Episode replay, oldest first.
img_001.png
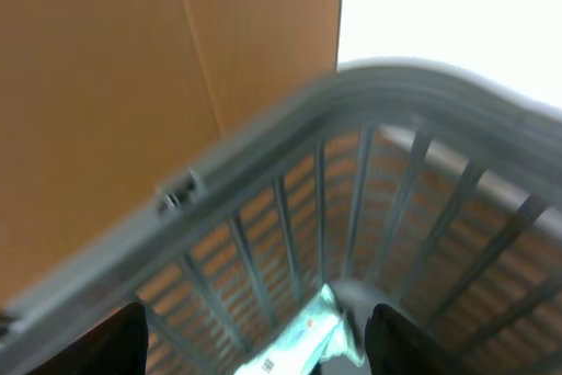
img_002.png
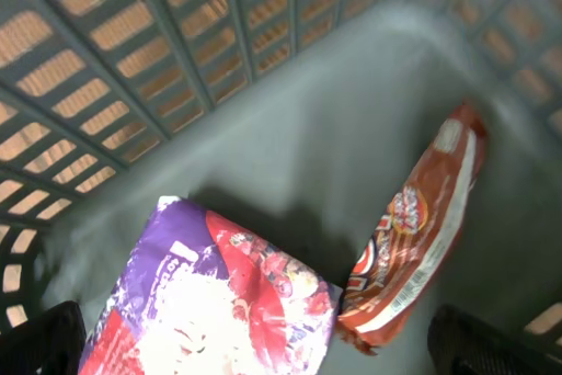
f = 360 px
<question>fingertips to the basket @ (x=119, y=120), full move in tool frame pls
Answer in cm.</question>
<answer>left 7.6 cm / up 2.3 cm / forward 12.9 cm</answer>
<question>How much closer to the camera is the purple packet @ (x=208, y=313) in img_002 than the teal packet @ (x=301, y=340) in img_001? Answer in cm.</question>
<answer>14.5 cm</answer>
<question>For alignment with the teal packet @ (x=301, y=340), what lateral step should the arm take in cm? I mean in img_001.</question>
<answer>right 4.4 cm</answer>
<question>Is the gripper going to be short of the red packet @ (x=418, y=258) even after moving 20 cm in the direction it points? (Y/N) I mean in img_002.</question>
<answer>N</answer>
